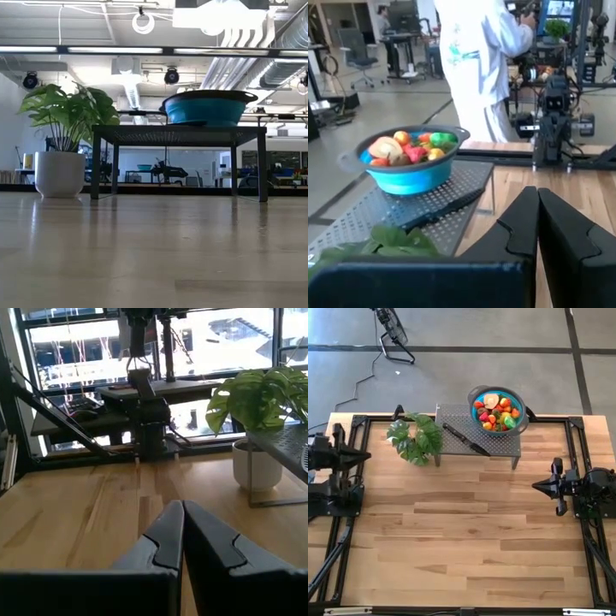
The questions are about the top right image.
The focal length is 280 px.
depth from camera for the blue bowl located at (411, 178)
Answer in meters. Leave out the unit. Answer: 0.50
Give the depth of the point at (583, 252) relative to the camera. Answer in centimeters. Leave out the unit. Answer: 6
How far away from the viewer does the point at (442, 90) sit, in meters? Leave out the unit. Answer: 5.26
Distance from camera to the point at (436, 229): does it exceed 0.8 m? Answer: no
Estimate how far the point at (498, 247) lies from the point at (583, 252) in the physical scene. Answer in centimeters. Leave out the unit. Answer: 2
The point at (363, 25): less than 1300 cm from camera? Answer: yes
